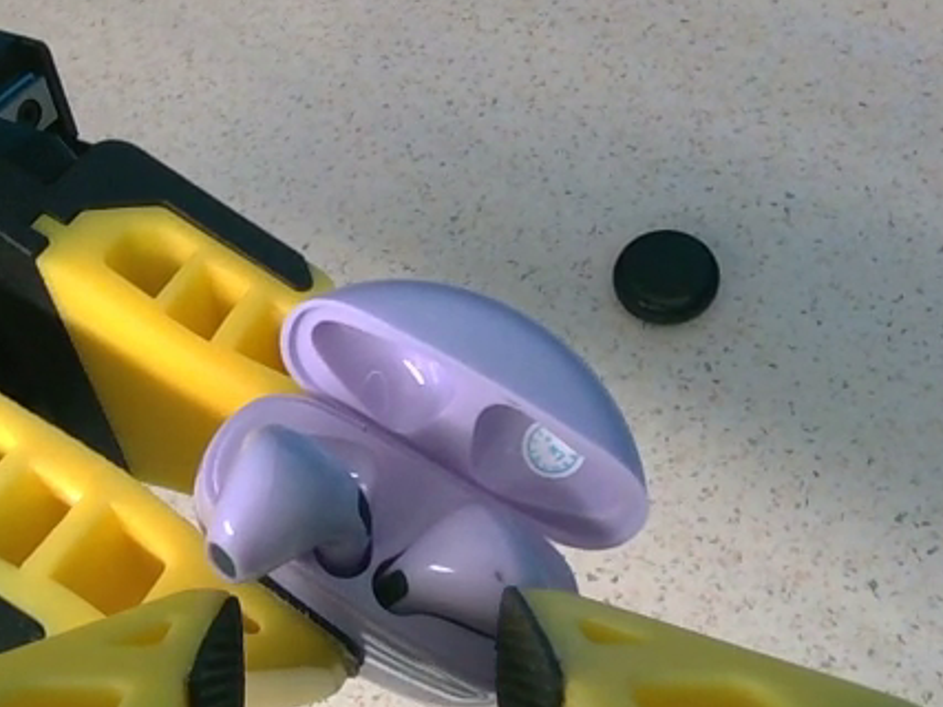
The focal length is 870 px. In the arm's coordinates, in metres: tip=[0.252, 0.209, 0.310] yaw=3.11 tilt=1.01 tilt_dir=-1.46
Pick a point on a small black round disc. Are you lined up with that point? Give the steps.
Small black round disc: pixel (665, 277)
Where the gripper would land, going straight down: (380, 639)
Gap right in the picture ≈ 0.085 m
Gap up in the picture ≈ 0.205 m
Picture right, in the arm's axes = (cos(yaw), sin(yaw)) = (cos(3.11), sin(3.11)) = (-1.000, 0.032)
Picture up, in the arm's axes = (-sin(yaw), cos(yaw)) = (-0.032, -1.000)
Move = gap right * picture right + gap up * picture up = 0.085 * (-1.000, 0.032) + 0.205 * (-0.032, -1.000) = (-0.092, -0.202) m
New position = tip + move = (0.252, 0.209) + (-0.092, -0.202) = (0.160, 0.007) m
Distance to move = sqrt((-0.092)^2 + (-0.202)^2) = 0.222 m
Lined up (within 0.02 m)? 0.222 >= 0.02, so no
